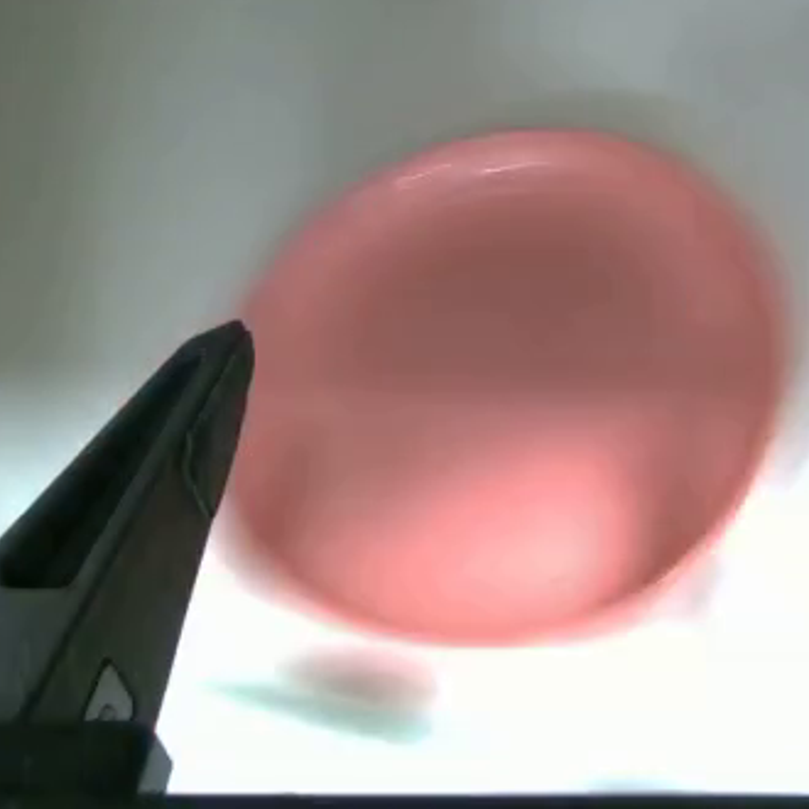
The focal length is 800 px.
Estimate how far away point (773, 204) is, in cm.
22.1
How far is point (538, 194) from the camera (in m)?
0.230
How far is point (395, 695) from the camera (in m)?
0.204
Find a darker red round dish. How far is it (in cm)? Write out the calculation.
Pixel: (511, 381)
Edges: (498, 645), (527, 131)
Span in the image = √((527 - 498)² + (645 - 131)²) = 515 px
Real span ≈ 14.4 cm
Depth = focal length × real span / span in the image = 800 × 14.4 / 515 = 22.4 cm
